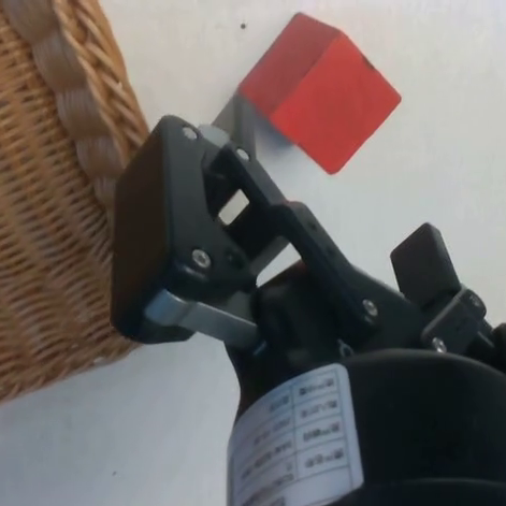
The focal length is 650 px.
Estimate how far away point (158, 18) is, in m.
0.304
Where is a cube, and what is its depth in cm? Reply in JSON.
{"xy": [319, 92], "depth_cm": 30.0}
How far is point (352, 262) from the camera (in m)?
0.408
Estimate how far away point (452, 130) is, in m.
0.385
